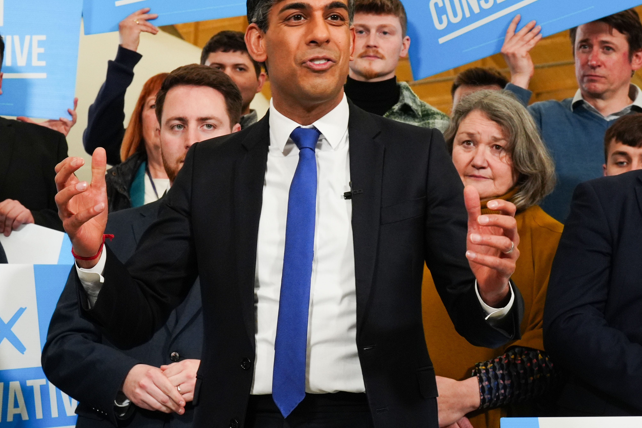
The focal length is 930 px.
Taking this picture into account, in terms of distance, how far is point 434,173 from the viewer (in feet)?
5.68

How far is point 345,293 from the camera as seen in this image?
5.43 feet

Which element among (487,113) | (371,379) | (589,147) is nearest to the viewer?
(371,379)

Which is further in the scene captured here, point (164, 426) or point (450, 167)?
point (164, 426)

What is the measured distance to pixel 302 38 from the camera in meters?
1.75

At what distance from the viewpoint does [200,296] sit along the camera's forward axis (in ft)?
7.73

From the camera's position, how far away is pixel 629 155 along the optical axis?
3141 millimetres

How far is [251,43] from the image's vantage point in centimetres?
188

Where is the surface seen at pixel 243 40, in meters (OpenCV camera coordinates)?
(-0.35, -0.78, 4.14)

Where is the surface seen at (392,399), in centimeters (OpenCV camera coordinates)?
(12, 32, 160)

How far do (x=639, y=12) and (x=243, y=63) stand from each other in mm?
12494

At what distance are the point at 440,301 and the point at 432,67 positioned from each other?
1.18 metres

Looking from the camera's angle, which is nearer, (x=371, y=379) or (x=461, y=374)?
(x=371, y=379)

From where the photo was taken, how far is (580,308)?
7.66 feet

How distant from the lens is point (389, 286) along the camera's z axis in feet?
5.41

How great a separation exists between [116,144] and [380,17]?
1343mm

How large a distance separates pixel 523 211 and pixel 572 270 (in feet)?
1.41

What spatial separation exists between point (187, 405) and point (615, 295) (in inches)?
43.1

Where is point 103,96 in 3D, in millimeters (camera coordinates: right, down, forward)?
(-924, -498, 3902)

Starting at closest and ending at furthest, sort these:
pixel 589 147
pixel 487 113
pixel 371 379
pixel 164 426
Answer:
pixel 371 379 < pixel 164 426 < pixel 487 113 < pixel 589 147

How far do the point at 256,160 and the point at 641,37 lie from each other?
7.96 ft

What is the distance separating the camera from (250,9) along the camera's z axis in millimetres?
1879

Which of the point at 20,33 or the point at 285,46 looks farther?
the point at 20,33
